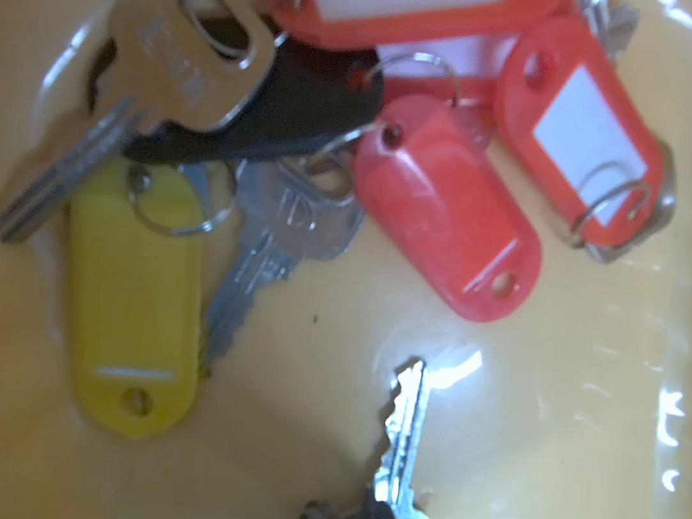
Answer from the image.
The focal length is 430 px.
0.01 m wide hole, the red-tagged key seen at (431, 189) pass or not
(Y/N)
N
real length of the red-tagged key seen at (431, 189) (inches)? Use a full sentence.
The longest measurement of the red-tagged key seen at (431, 189) is around 1.8 in.
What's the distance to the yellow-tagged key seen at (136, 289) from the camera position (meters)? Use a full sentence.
In camera coordinates, the yellow-tagged key seen at (136, 289) has a depth of 0.078 m.
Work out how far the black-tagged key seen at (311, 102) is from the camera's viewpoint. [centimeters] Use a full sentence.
In camera coordinates, the black-tagged key seen at (311, 102) has a depth of 7.4 cm.
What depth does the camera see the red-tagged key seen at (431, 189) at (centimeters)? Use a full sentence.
Along the camera's viewing axis, the red-tagged key seen at (431, 189) is 7.7 cm out.
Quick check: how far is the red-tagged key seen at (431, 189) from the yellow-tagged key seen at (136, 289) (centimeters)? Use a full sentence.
The straight-line distance between the red-tagged key seen at (431, 189) and the yellow-tagged key seen at (136, 289) is 5.6 cm.
